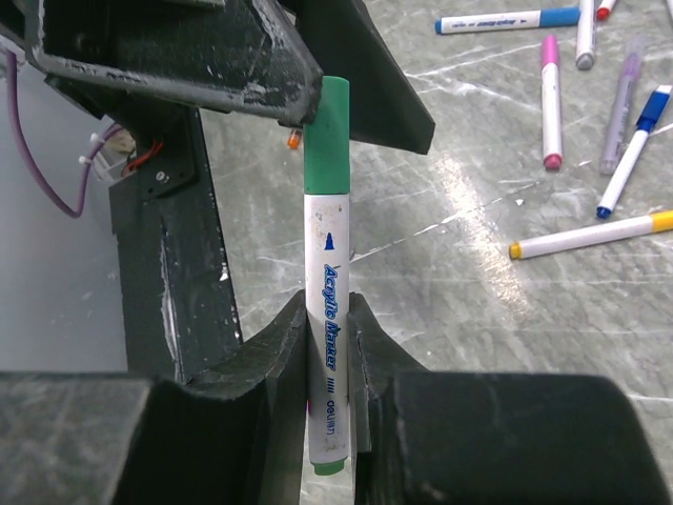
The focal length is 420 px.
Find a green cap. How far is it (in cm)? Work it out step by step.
Position in the image: (328, 134)
Edges: (327, 77), (327, 194)
Apparent size = 194 - 77 = 117 px
Real size ≈ 2.9 cm
Distance = focal length × real size / apparent size = 420 × 2.9 / 117 = 10.4 cm
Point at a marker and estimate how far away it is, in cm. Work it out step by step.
Position in the image: (566, 16)
Edges: (435, 26), (580, 15)
Apparent size = √((580 - 435)² + (26 - 15)²) = 145 px
Real size ≈ 12.3 cm
Distance = focal length × real size / apparent size = 420 × 12.3 / 145 = 35.6 cm
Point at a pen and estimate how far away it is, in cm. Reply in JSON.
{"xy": [629, 76], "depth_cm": 31.5}
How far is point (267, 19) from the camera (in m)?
0.09
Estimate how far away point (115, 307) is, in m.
0.41
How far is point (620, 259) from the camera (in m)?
0.28
